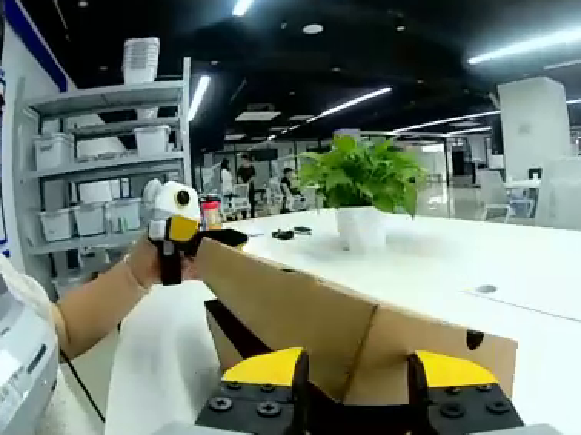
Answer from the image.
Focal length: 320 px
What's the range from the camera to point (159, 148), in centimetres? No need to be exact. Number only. 246
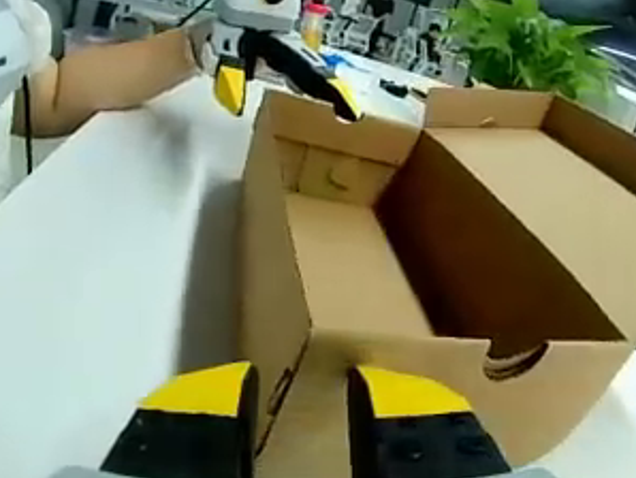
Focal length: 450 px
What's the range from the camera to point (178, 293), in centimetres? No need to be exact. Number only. 26
